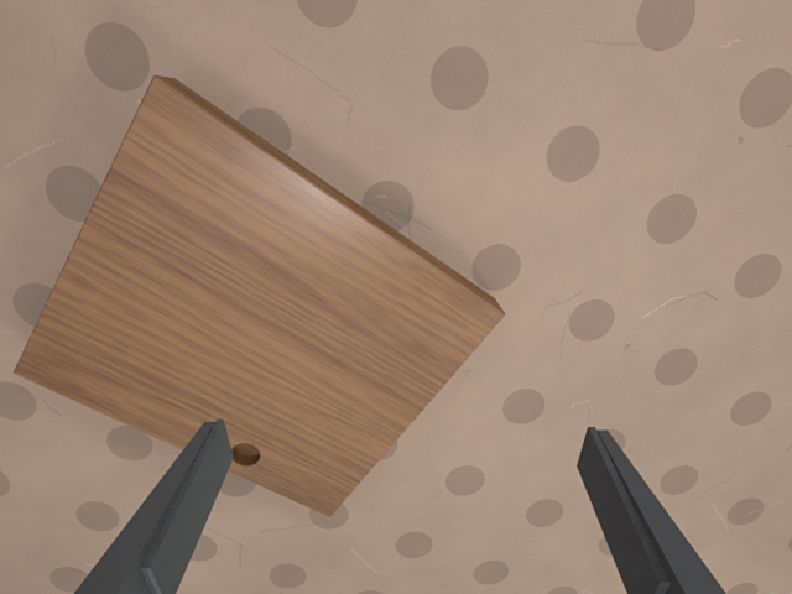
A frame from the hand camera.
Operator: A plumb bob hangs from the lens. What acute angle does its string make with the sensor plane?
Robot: 67 degrees
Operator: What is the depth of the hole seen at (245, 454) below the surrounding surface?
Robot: 0.5 cm
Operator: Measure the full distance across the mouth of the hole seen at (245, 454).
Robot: 1.0 cm
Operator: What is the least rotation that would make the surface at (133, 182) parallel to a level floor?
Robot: 0 degrees
